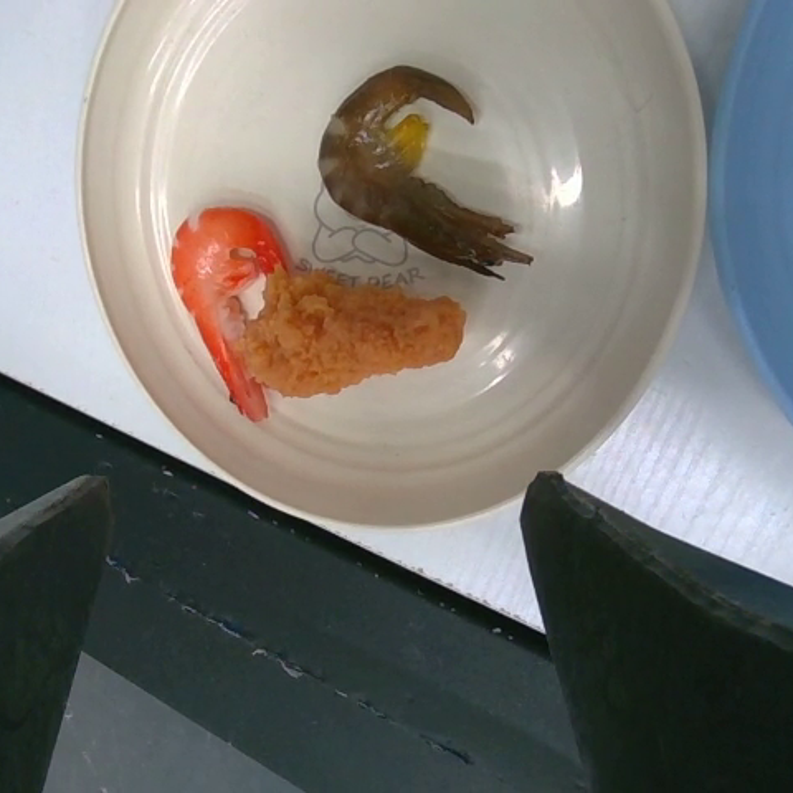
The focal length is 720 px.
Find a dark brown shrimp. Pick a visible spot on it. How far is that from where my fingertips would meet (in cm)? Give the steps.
Where the fingertips would meet: pixel (318, 488), depth: about 14.9 cm
Dark brown shrimp: pixel (367, 156), depth: about 21.8 cm
Ahead = object depth - fingertip depth = 21.8 - 14.9 = 6.9 cm
Right of the fingertips: about 1.4 cm
Down from the fingertips: about -9.3 cm
Straight-line distance = sqrt(ahead^2 + right^2 + down^2) = sqrt(6.9^2 + 1.4^2 + (-9.3)^2) = 11.7 cm
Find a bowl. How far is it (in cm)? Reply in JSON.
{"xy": [222, 81], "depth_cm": 23.7}
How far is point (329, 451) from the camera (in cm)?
25.7
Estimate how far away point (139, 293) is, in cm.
26.8
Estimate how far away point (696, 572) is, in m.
0.092
